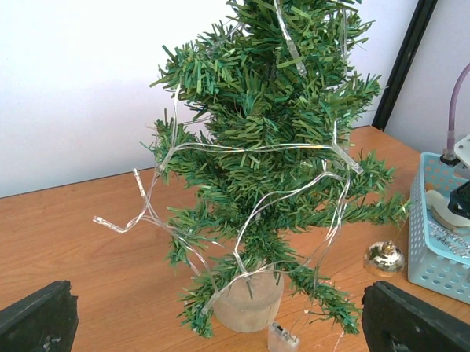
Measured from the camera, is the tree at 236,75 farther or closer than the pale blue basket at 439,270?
closer

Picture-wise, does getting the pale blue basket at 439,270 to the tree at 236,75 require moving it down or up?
up

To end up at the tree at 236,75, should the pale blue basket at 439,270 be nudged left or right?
left

